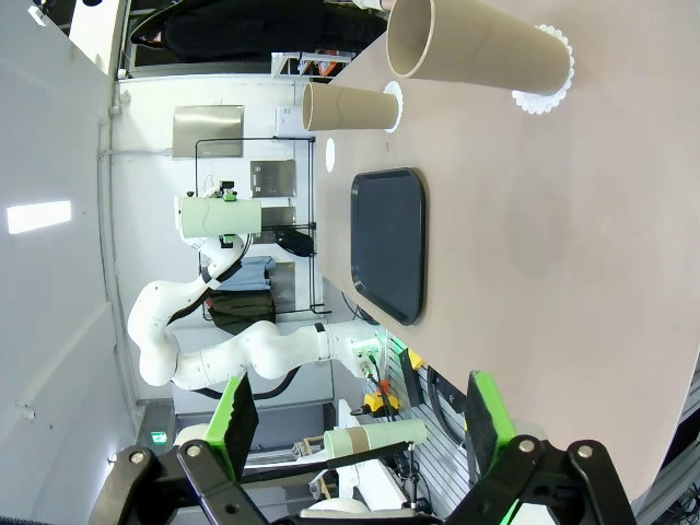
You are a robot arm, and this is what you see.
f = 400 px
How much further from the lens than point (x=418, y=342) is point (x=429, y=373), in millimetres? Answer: around 241 mm
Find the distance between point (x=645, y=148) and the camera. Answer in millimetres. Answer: around 236 mm
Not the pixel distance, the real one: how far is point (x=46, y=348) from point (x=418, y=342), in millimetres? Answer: around 3040 mm
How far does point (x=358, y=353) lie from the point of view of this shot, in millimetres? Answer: around 1160 mm
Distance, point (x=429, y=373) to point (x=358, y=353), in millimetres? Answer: around 318 mm
